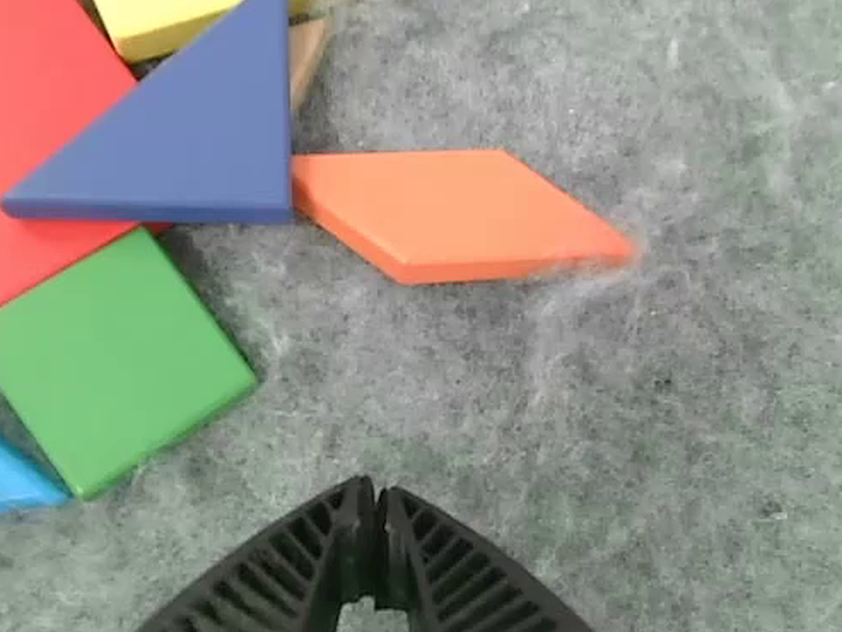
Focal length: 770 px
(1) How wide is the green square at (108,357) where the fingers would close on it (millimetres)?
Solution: 35 mm.
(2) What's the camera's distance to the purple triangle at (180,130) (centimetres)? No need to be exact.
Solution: 13 cm.
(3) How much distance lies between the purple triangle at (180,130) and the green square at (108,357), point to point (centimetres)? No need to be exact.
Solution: 4 cm.
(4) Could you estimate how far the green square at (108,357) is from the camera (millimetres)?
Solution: 131 mm.
